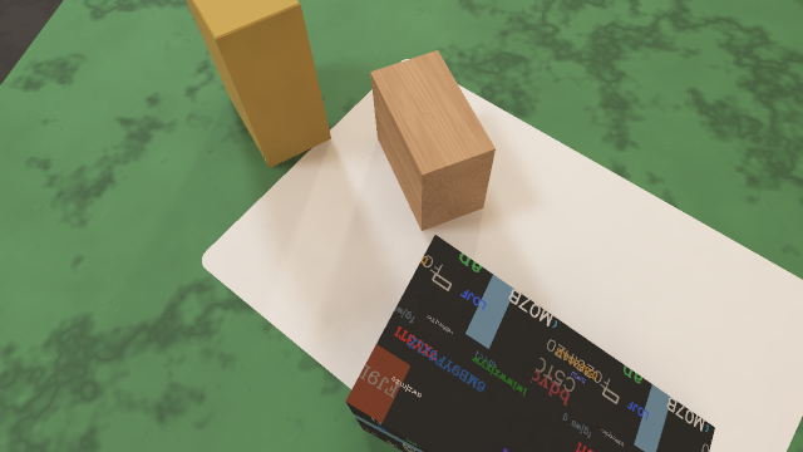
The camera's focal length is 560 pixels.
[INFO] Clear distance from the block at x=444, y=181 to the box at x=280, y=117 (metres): 0.03
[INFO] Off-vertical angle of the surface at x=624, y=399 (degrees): 64
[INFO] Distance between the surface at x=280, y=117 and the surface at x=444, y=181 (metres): 0.11
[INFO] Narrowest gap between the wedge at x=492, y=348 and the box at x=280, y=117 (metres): 0.13
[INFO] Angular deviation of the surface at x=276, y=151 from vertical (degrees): 0
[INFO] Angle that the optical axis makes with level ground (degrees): 62
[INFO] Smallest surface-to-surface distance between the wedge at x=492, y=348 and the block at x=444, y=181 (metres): 0.04
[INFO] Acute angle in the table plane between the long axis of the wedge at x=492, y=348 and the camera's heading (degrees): 60
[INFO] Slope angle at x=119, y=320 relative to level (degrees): 0
